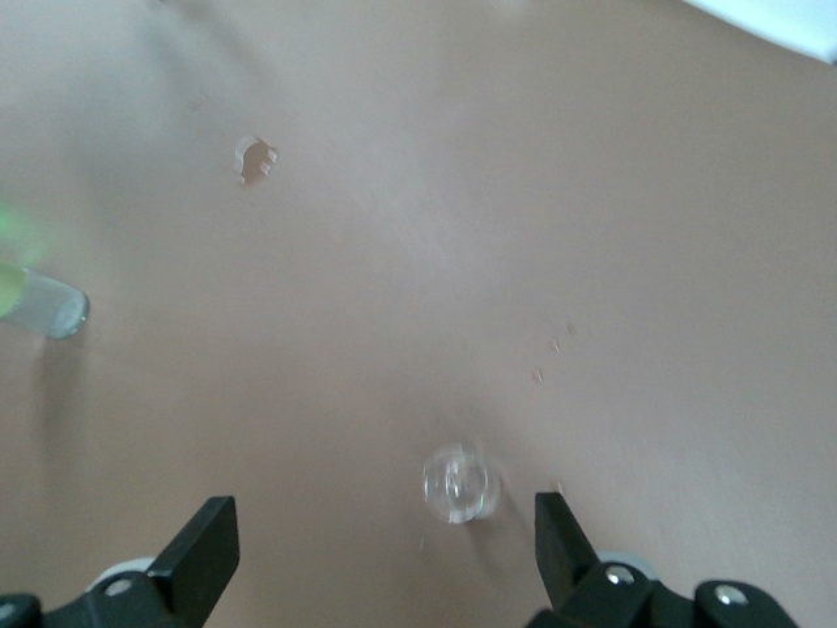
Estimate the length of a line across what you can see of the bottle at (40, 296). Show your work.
Actual span ≈ 6.8 cm
Opposite edges: (29, 328), (47, 278)
Span in pixels = √((47 − 29)² + (328 − 278)²) = 53 px
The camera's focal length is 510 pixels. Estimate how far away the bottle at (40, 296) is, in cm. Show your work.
Distance = focal length × actual span ÷ span in pixels = 510 × 6.8 ÷ 53 = 65.4 cm
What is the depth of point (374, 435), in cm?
47.4
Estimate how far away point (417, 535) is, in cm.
42.7
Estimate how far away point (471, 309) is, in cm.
48.3
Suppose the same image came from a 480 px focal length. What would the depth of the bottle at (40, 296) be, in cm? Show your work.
Distance = focal length × actual span ÷ span in pixels = 480 × 6.8 ÷ 53 = 61.6 cm
